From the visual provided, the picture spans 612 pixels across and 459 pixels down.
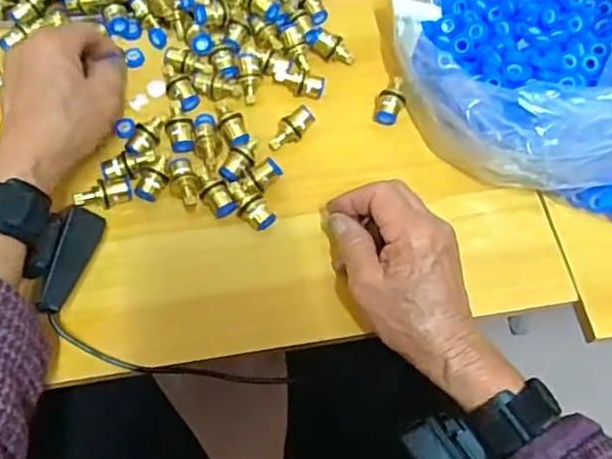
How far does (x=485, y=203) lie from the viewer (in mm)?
507

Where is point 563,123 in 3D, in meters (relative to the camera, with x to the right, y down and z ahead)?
(0.169, -0.070, 0.417)

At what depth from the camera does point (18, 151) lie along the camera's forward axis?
0.357 meters

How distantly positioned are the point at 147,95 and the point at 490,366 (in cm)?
32.2

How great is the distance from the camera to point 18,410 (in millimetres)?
311

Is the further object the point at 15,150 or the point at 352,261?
the point at 352,261

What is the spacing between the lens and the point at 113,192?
43.5cm

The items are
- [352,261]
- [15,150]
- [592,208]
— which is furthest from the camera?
[592,208]

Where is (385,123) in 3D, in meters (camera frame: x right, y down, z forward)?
(0.062, -0.084, 0.492)

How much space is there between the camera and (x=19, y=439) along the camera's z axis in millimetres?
310

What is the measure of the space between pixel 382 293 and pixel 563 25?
25.9 cm

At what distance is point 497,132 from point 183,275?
23.9cm

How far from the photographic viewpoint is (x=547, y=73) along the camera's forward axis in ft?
1.493

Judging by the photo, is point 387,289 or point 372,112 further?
point 372,112

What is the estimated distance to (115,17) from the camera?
0.500m

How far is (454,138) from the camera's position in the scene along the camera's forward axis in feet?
1.512

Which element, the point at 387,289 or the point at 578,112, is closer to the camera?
the point at 387,289

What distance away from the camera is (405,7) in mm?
497

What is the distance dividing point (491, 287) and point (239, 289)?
0.201 m

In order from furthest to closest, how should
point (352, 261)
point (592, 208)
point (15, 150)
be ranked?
1. point (592, 208)
2. point (352, 261)
3. point (15, 150)

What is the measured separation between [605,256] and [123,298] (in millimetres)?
345

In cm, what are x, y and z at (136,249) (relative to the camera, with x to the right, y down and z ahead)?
(-12.2, 1.5, 44.1)

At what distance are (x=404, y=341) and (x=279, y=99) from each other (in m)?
0.229
